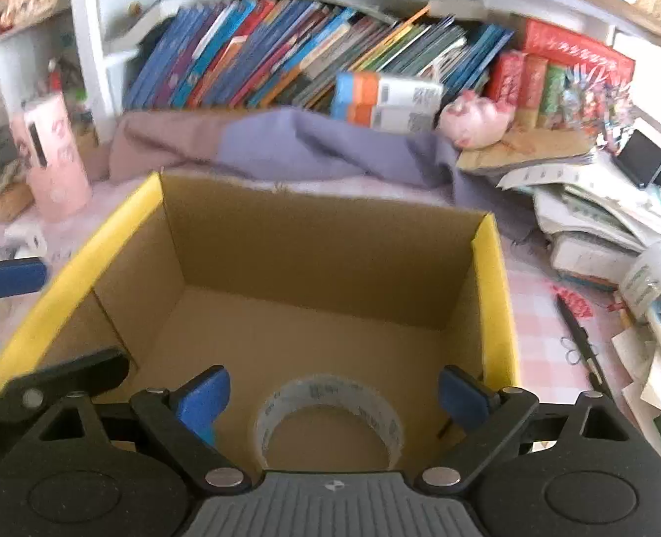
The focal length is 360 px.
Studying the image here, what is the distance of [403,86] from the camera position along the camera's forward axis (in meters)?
0.454

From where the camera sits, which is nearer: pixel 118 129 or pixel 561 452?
pixel 561 452

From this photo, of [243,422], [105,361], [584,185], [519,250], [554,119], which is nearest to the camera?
[105,361]

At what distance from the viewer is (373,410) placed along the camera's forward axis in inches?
8.95

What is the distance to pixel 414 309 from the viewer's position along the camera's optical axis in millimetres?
281

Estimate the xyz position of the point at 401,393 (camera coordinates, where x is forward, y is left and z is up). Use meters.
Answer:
(0.256, -0.052, -0.091)

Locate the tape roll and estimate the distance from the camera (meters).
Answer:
(330,423), 0.235 meters

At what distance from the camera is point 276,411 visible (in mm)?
225

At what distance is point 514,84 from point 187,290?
529mm

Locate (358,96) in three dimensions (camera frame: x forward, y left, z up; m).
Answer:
(0.468, -0.038, 0.237)

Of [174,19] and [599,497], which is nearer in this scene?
[599,497]

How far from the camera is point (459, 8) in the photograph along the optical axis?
447 mm

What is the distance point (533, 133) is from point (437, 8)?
0.234m

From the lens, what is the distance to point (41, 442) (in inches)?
1.95

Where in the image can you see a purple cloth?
(320, 147)

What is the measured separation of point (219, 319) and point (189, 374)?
0.186 feet

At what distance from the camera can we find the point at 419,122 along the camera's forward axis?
487 millimetres

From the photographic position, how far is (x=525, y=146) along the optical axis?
16.51 inches

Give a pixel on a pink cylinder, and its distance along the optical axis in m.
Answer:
(51,157), 0.349 m

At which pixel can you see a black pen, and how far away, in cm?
(581, 344), 27.8 cm

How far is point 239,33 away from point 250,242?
16.55 inches
